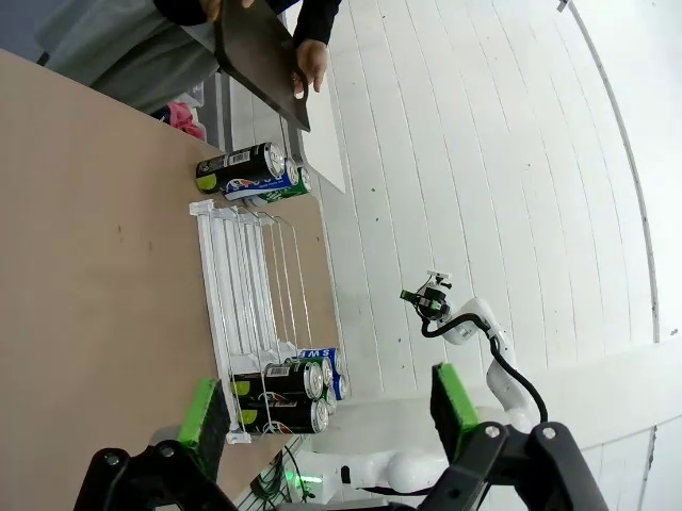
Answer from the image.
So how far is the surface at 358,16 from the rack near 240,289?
around 231.0 centimeters

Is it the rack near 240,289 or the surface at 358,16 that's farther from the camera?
the surface at 358,16

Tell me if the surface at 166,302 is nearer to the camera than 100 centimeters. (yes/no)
yes

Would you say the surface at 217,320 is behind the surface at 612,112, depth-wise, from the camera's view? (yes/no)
no

